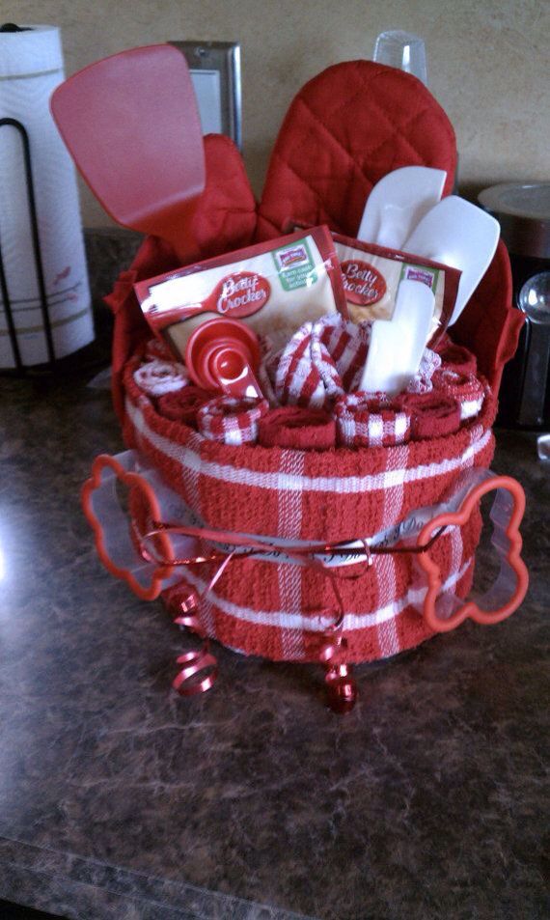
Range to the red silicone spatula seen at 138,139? It's about 95.0 cm away.
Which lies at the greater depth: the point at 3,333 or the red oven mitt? I'd go with the point at 3,333.
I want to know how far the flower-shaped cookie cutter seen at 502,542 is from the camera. About 89.6 cm.
